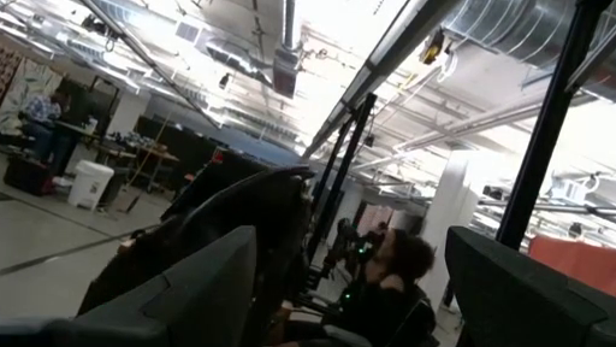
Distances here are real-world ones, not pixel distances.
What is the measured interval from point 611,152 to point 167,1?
5418mm

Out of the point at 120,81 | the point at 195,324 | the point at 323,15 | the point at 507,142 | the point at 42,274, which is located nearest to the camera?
the point at 195,324

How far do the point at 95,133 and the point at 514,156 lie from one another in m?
5.65

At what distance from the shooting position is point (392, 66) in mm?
2709

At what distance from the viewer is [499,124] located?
402.6 centimetres

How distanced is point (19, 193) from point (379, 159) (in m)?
4.69

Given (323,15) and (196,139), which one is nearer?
(323,15)

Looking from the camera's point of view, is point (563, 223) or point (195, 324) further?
point (563, 223)

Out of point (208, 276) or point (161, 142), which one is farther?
point (161, 142)

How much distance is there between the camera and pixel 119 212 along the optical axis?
5444mm

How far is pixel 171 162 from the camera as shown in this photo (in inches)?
226.77

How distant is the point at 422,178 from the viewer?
586.2 centimetres

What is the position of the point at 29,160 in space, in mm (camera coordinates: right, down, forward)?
(-3447, -156, 4896)

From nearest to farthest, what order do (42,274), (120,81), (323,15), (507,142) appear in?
(42,274) < (323,15) < (507,142) < (120,81)

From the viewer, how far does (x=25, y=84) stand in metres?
5.10

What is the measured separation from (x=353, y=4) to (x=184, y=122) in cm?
326.5

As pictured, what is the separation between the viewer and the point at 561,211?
4927 mm

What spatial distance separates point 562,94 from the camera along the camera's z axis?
2.254 ft

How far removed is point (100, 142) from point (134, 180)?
2.204ft

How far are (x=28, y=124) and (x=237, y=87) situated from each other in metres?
2.69

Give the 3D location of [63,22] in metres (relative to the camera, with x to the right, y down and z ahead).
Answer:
(-3.399, -2.099, 5.497)

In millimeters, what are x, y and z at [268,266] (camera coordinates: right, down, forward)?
(-25, 61, 254)

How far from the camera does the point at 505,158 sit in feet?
16.84
